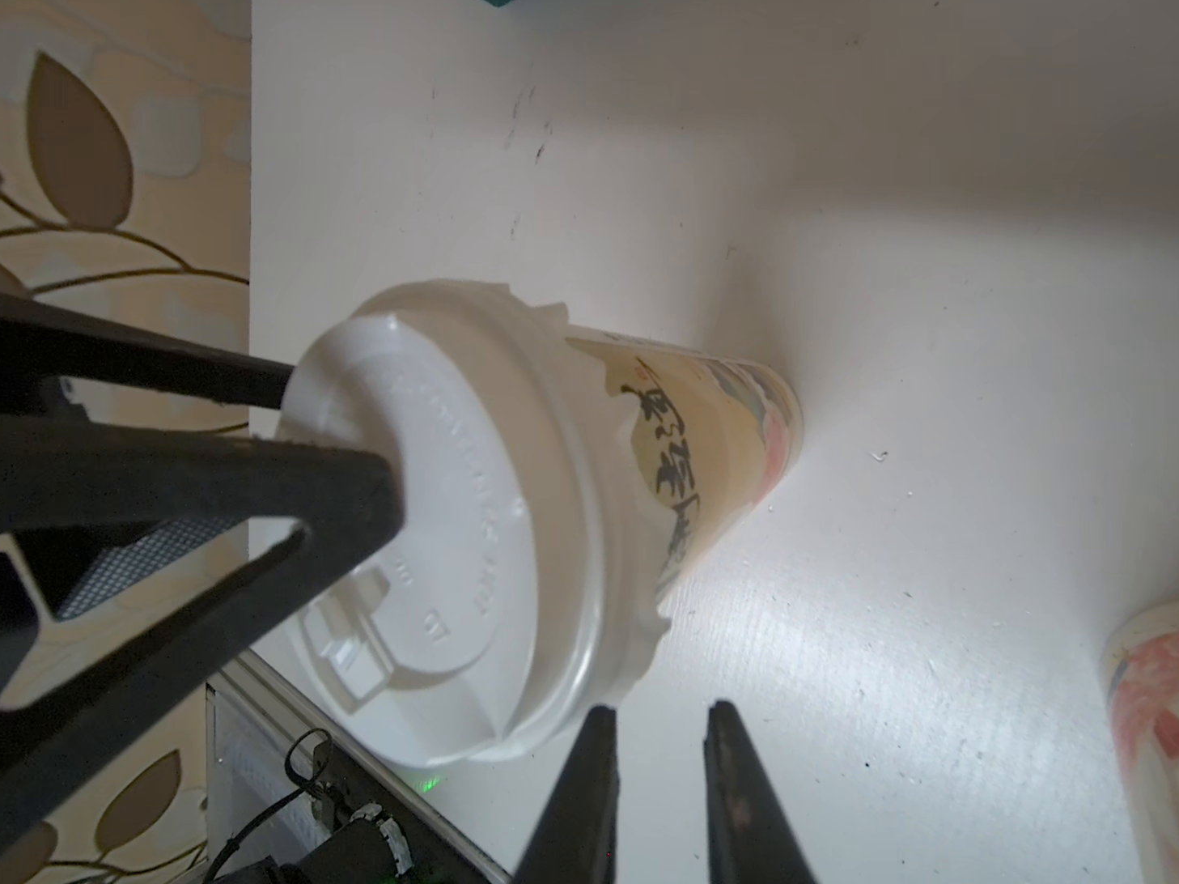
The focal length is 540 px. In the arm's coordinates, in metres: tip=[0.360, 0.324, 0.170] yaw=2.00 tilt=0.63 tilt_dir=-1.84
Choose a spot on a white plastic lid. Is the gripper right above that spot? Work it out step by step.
White plastic lid: at (451, 499)
Going straight down, the gripper lands at: (836, 528)
Error right in the picture ≈ -0.038 m
Error up in the picture ≈ 0.037 m
Picture right, in the arm's axes = (cos(yaw), sin(yaw)) = (cos(2.00), sin(2.00)) = (-0.416, 0.909)
Picture up, in the arm's axes = (-sin(yaw), cos(yaw)) = (-0.909, -0.416)
Move = error right × picture right + error up × picture up = -0.038 × (-0.416, 0.909) + 0.037 × (-0.909, -0.416) = (-0.018, -0.050) m
Goal = tip + move = (0.360, 0.324) + (-0.018, -0.050) = (0.342, 0.274) m
Distance to move = √((-0.018)² + (-0.050)²) = 0.053 m
Lined up (within 0.02 m)? 0.053 ≥ 0.02, so no
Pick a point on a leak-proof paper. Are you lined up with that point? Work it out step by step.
Leak-proof paper: at (636, 608)
Going straight down, the gripper lands at: (836, 528)
Error right in the picture ≈ -0.008 m
Error up in the picture ≈ 0.018 m (as if seen from straight overhead; perspective puts the point's pixel below the landing spot)
Picture right, in the arm's axes = (cos(yaw), sin(yaw)) = (cos(2.00), sin(2.00)) = (-0.416, 0.909)
Picture up, in the arm's axes = (-sin(yaw), cos(yaw)) = (-0.909, -0.416)
Move = error right × picture right + error up × picture up = -0.008 × (-0.416, 0.909) + 0.018 × (-0.909, -0.416) = (-0.013, -0.015) m
Goal = tip + move = (0.360, 0.324) + (-0.013, -0.015) = (0.347, 0.309) m
Distance to move = √((-0.013)² + (-0.015)²) = 0.01985 m
Lined up (within 0.02 m)? 0.01985 < 0.02, so yes
